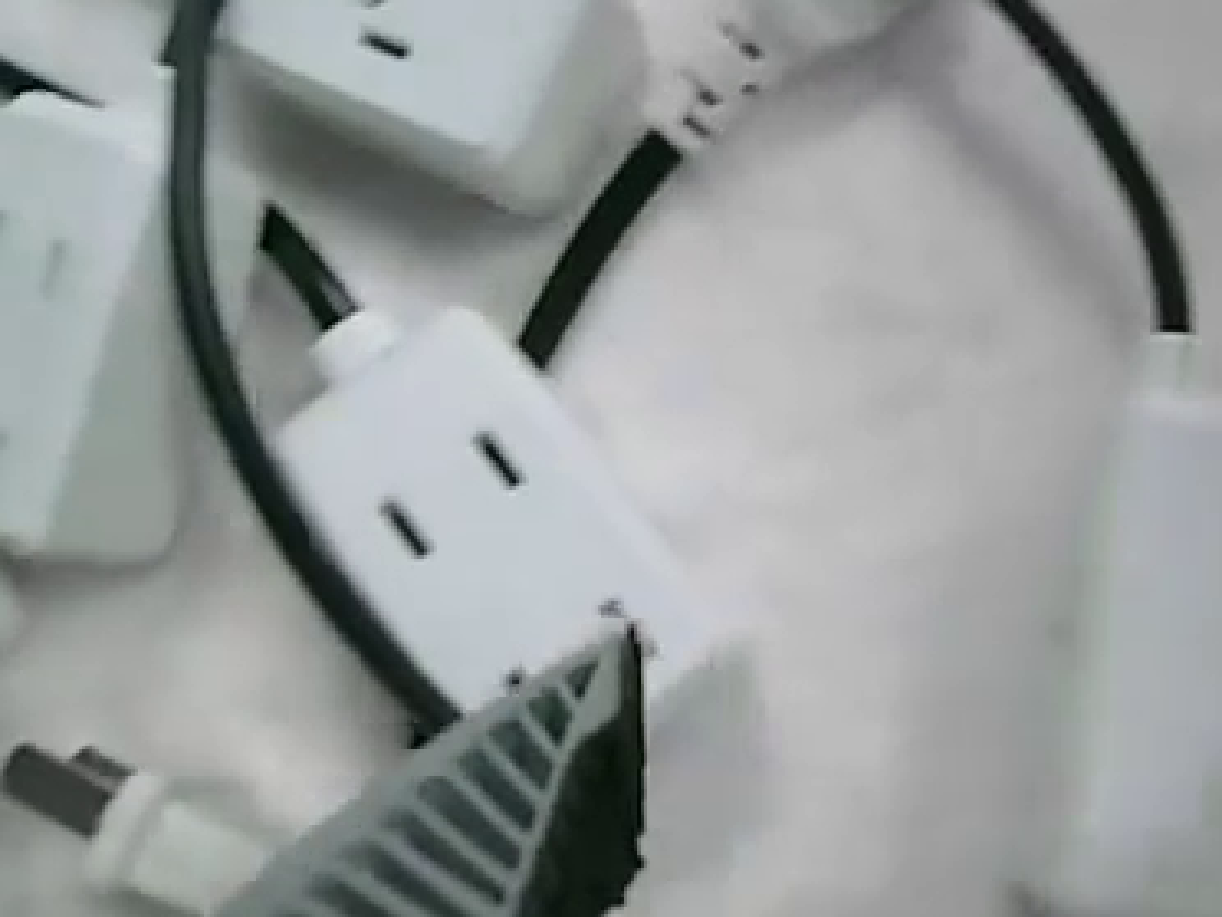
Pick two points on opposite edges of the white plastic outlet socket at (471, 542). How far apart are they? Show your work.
Actual span: about 2.8 cm
Edges: (374, 609), (599, 454)
Span in pixels = sqrt((599 - 374)^2 + (609 - 454)^2) = 273 px
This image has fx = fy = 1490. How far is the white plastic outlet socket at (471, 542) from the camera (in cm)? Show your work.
Depth = focal length * actual span / span in pixels = 1490 * 2.8 / 273 = 15.3 cm
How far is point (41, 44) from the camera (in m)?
0.182
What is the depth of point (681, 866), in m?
0.151
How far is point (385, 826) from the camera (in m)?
0.105
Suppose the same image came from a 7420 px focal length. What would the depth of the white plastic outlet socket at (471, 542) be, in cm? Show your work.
Depth = focal length * actual span / span in pixels = 7420 * 2.8 / 273 = 76.1 cm
